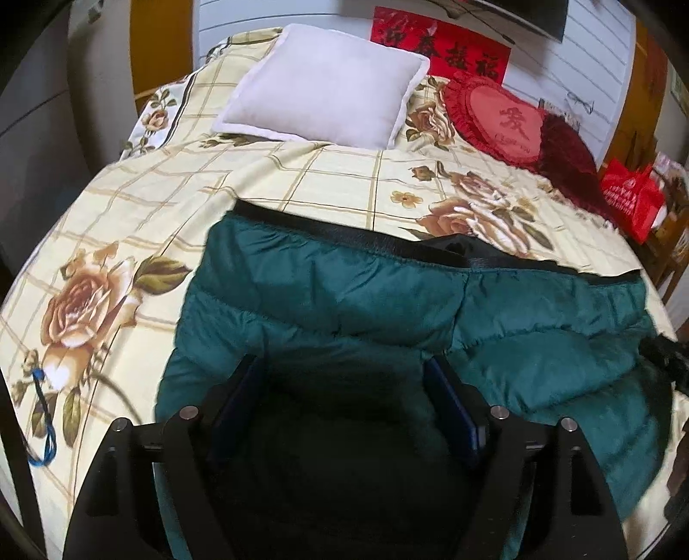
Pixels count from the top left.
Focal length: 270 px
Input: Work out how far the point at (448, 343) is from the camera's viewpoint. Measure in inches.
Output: Roughly 5.1 inches.
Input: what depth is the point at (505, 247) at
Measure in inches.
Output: It's roughly 12.1 inches from the lens.
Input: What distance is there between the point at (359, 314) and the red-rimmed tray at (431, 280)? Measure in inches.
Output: This image doesn't seem to have a red-rimmed tray in it.
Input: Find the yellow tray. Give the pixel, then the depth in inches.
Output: This photo doesn't show any yellow tray.
